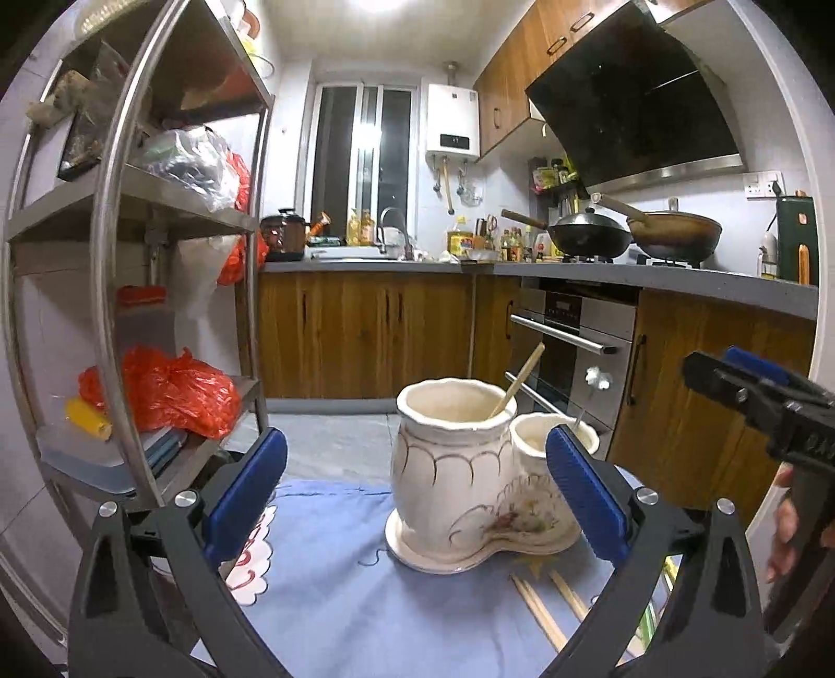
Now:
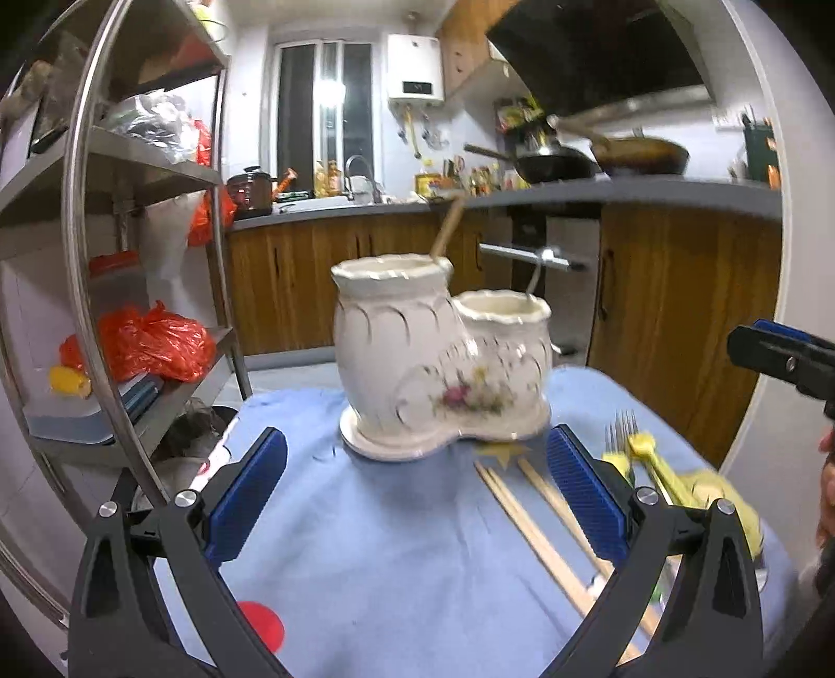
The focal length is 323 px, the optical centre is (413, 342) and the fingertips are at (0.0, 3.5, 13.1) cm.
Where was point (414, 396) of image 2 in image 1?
[469, 527]
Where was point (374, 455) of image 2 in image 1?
[419, 567]
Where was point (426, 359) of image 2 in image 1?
[485, 499]
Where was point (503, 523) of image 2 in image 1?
[534, 632]
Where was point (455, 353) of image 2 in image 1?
[511, 489]
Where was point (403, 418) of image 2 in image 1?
[454, 541]
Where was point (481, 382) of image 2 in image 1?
[529, 511]
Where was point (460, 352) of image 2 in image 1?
[514, 487]
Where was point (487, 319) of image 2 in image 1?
[543, 457]
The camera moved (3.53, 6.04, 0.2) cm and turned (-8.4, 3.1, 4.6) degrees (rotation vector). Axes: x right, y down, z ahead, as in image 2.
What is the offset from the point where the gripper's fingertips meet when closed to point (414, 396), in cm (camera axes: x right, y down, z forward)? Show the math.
Match in image 1: (469, 527)
Lens distortion: too large to triangulate
Depth by eye ≈ 21.3 cm
Right of the camera = (x - centre x) * depth / focal length = (414 - 413) * 21.3 / 323 = 0.1 cm
Down from the camera = (y - centre y) * depth / focal length = (396 - 342) * 21.3 / 323 = 3.6 cm
Offset = (right, down, depth) - fingertips = (0.1, 3.6, 21.3) - (0.0, 3.5, 13.1) = (0.1, 0.1, 8.2) cm
Would the fingertips close on that exact spot? no
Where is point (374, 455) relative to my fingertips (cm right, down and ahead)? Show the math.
Match in image 1: (419, 567)
Lens distortion: too large to triangulate
Depth by eye ≈ 23.0 cm
Right of the camera ≈ -2.9 cm
Down from the camera ≈ 8.5 cm
Offset = (right, down, depth) - fingertips = (-2.9, 8.5, 23.0) - (0.0, 3.5, 13.1) = (-2.9, 5.0, 9.9) cm
Would the fingertips close on that exact spot? no
